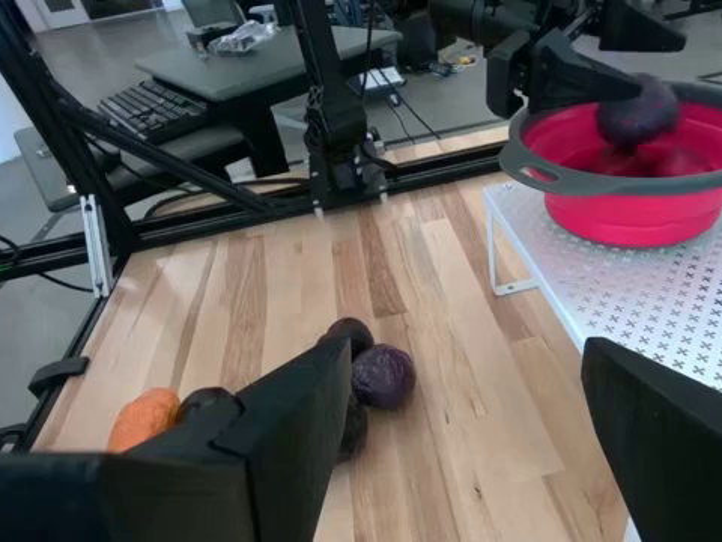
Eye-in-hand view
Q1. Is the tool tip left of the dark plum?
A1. Yes

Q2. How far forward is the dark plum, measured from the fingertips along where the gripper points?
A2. Roughly 28.9cm

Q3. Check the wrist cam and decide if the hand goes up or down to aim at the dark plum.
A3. Up

